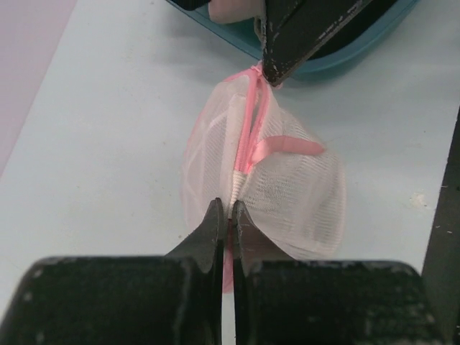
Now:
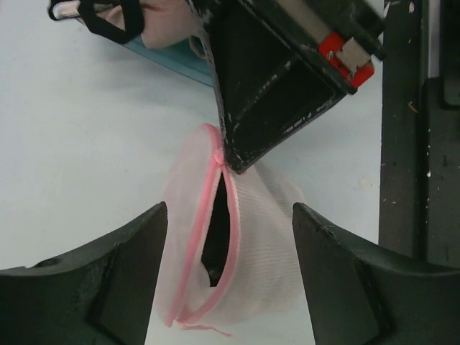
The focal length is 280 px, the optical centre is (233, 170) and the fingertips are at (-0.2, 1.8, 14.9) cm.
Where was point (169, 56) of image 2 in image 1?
[232, 32]
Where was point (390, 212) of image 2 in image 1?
[442, 241]
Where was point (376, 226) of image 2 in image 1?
[423, 254]
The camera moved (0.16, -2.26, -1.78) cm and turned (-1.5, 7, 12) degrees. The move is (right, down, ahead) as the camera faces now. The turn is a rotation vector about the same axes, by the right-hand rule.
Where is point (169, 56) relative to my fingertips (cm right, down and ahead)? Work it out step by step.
Match in image 1: (232, 32)
Lens distortion: small
Corrected for the turn = (232, 32) rotated by (1.5, -7, -12) degrees = (167, 28)
Shift in y = 28 - 56 = -28 px
Pixels from centre = 28 - 170 = -142 px
Depth = (focal length · move down - pixels from centre · move ahead) / shift = (280 · (-2.26) - (-142) · (-1.78)) / (-28) = (-632.8 - 252.76) / (-28) = -885.56 / (-28) = 31.6 cm
Right of the camera = (x - centre x) · depth / focal length = (169 - 233) · 31.6 / 280 = -7.2 cm
Down from the camera = (y - centre y) · depth / focal length = (56 - 170) · 31.6 / 280 = -12.9 cm
Offset = (right, down, depth) - fingertips = (-7.2, -12.9, 31.6) - (-0.2, 1.8, 14.9) = (-7.0, -14.7, 16.7) cm
Is that point where the fingertips would close? no
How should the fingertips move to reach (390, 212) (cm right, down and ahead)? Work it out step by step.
Match in image 1: (442, 241)
Lens distortion: small
Corrected for the turn = (442, 241) rotated by (1.5, -7, -12) degrees = (401, 190)
Shift in y = 190 - 212 = -22 px
Pixels from centre = 190 - 170 = 20 px
Depth = (focal length · move down - pixels from centre · move ahead) / shift = (280 · (-2.26) - 20 · (-1.78)) / (-22) = (-632.8 - (-35.6)) / (-22) = -597.2 / (-22) = 27.1 cm
Right of the camera ≈ 15.4 cm
Down from the camera ≈ 4.1 cm
Offset = (right, down, depth) - fingertips = (15.4, 4.1, 27.1) - (-0.2, 1.8, 14.9) = (15.6, 2.3, 12.2) cm
Is that point where the fingertips would close? no
